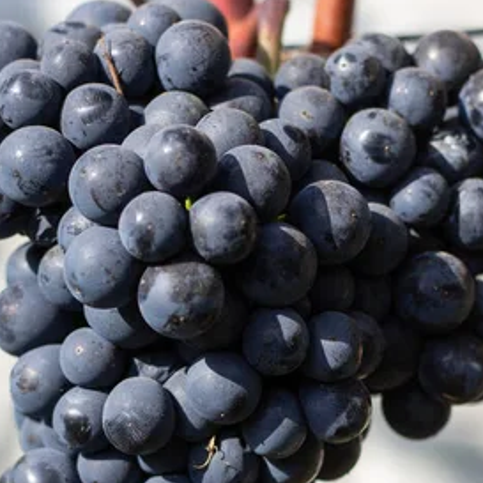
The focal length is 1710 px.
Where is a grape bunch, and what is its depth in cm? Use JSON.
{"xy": [232, 303], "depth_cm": 30.0}
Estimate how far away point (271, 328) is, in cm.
29.7
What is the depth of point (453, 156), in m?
0.330
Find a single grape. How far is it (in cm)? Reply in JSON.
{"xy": [333, 220], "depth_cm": 30.0}
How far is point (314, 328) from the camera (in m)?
0.305
